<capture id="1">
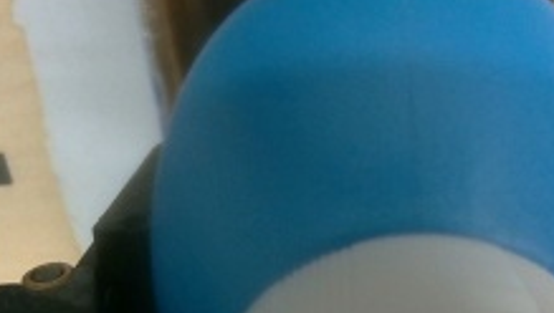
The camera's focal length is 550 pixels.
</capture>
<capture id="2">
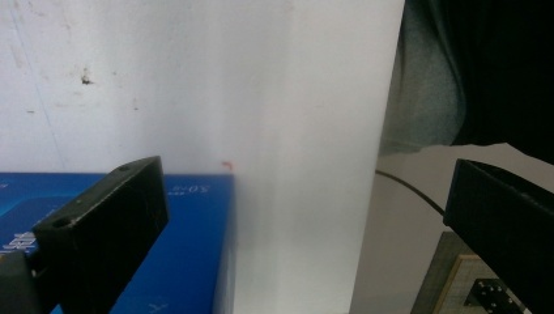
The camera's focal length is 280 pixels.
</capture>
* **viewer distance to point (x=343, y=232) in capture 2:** 31.0 cm
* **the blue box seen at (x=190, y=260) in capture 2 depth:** 17.4 cm
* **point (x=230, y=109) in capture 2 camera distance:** 24.8 cm
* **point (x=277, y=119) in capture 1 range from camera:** 7.7 cm
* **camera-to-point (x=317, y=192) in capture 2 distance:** 28.8 cm
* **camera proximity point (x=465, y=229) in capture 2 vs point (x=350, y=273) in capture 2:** point (x=465, y=229) in capture 2
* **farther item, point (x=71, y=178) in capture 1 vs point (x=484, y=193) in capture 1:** point (x=71, y=178) in capture 1
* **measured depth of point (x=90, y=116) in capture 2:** 24.3 cm
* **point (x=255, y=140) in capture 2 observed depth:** 26.1 cm
